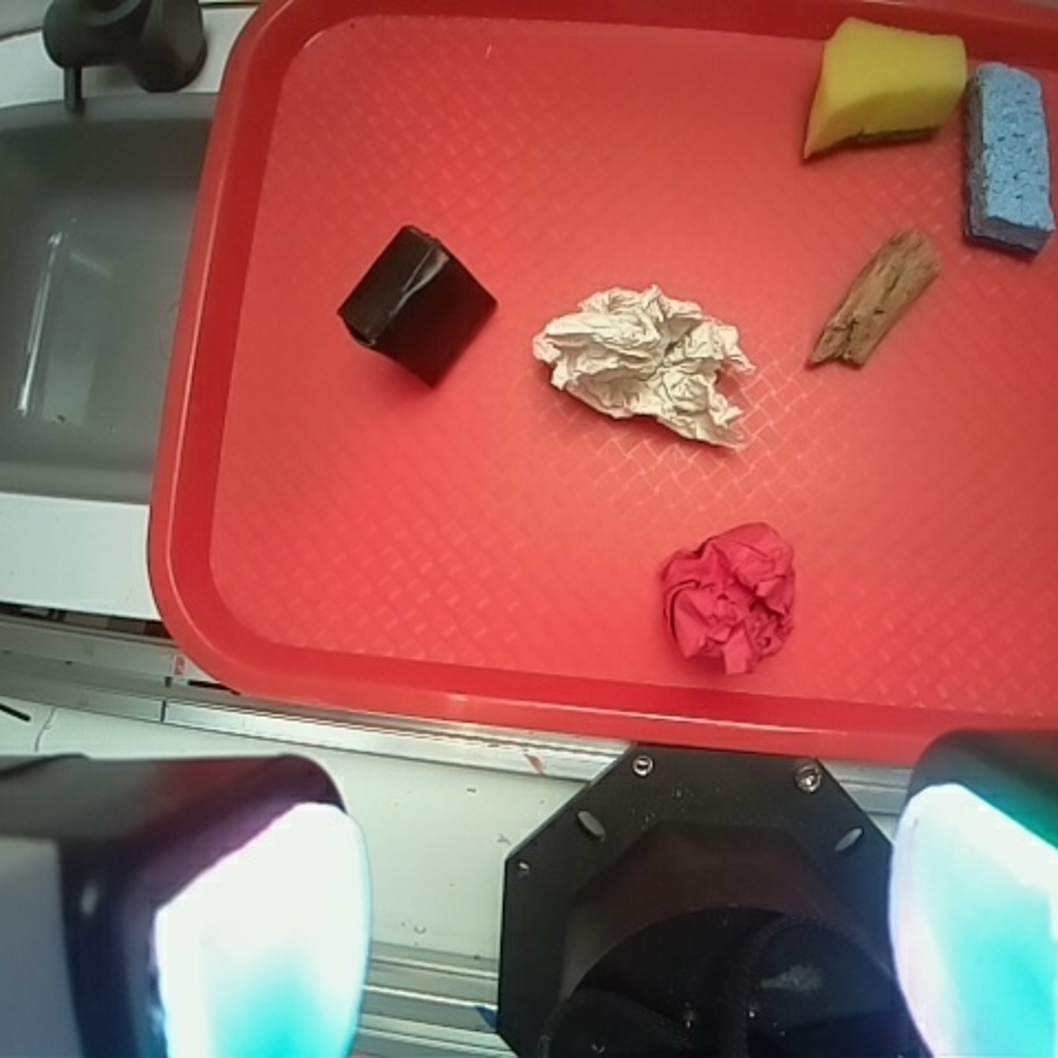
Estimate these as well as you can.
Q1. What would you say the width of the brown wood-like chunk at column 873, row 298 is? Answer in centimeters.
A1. 2.2 centimeters.

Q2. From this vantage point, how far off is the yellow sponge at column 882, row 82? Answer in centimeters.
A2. 26.8 centimeters.

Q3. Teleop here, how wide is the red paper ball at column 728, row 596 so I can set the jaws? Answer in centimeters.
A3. 4.8 centimeters.

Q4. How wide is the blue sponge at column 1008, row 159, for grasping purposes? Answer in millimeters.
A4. 31 millimeters.

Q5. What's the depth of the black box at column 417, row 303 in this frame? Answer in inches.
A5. 9.6 inches.

